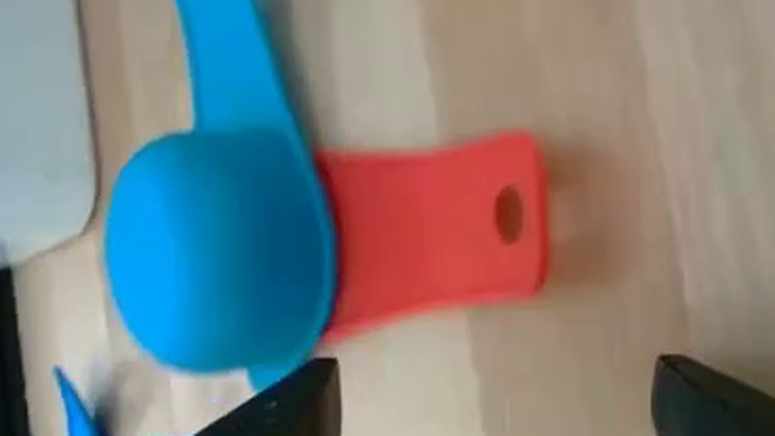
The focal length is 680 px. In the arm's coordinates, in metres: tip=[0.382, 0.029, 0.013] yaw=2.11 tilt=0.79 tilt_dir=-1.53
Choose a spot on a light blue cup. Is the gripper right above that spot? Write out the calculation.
Light blue cup: pixel (217, 232)
Where the gripper would land: (567, 381)
Error right in the picture ≈ -0.069 m
Error up in the picture ≈ 0.029 m
Picture right, in the arm's axes = (cos(yaw), sin(yaw)) = (cos(2.11), sin(2.11)) = (-0.513, 0.858)
Picture up, in the arm's axes = (-sin(yaw), cos(yaw)) = (-0.858, -0.513)
Move = error right × picture right + error up × picture up = -0.069 × (-0.513, 0.858) + 0.029 × (-0.858, -0.513) = (0.011, -0.074) m
New position = tip + move = (0.382, 0.029) + (0.011, -0.074) = (0.393, -0.045) m
Distance to move = √(0.011² + (-0.074)²) = 0.075 m
Lined up (within 0.02 m)? 0.075 ≥ 0.02, so no
